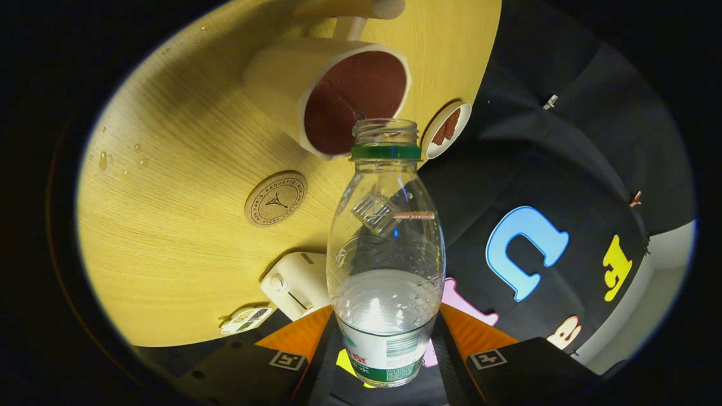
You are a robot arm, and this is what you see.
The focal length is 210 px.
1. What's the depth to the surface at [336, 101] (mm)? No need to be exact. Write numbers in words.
one hundred sixty-five millimetres
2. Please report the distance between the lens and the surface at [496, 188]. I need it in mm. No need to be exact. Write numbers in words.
six hundred twenty-two millimetres
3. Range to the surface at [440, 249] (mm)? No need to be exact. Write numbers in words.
ninety-two millimetres
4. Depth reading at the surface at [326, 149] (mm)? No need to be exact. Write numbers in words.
one hundred twenty-nine millimetres
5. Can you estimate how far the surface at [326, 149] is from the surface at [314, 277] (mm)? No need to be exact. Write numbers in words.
two hundred eighty-six millimetres
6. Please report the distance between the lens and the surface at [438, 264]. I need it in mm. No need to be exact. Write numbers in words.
ninety millimetres
